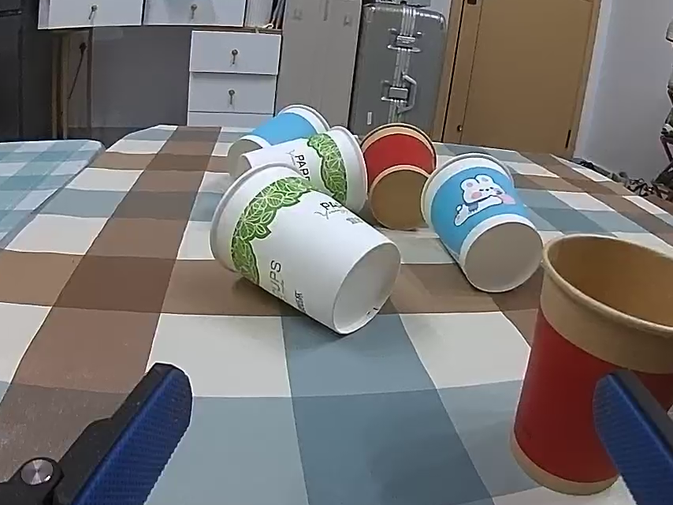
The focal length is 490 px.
Q: After turning this image a quarter turn counterclockwise, is the red cup near (397, 151) below or above the green-patterned white cup near (279, 233)?
[A] below [B] above
A: [B] above
Q: Switching this landscape shot to portrait by rotating it 90 degrees to the right, is the green-patterned white cup near (279, 233) below or above the red cup near (397, 151)?
[A] above [B] below
A: [A] above
Q: Which of the green-patterned white cup near (279, 233) or the red cup near (397, 151) would a wiper moving downward from the image's top border reach sooner?
[A] the red cup [B] the green-patterned white cup
A: [A] the red cup
Q: Is it false that the green-patterned white cup near (279, 233) is closer to the camera than the red cup near (397, 151)?
[A] no [B] yes
A: [A] no
Q: Suppose one were moved onto the camera's line of sight to the other, both keeping their distances. Which of the green-patterned white cup near (279, 233) or the red cup near (397, 151) would do the blocking?
[A] the red cup [B] the green-patterned white cup
A: [B] the green-patterned white cup
